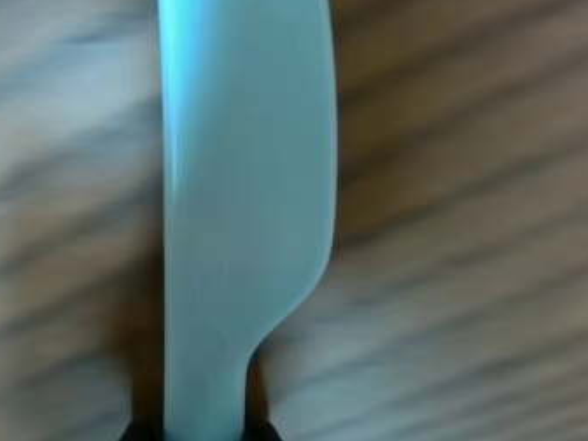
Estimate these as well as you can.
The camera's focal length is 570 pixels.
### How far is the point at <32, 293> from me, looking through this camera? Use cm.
8.0 cm

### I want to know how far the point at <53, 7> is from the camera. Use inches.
2.6 in

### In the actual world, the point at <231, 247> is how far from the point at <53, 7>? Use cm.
3.8 cm

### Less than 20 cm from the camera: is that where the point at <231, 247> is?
yes

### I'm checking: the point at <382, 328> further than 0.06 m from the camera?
yes

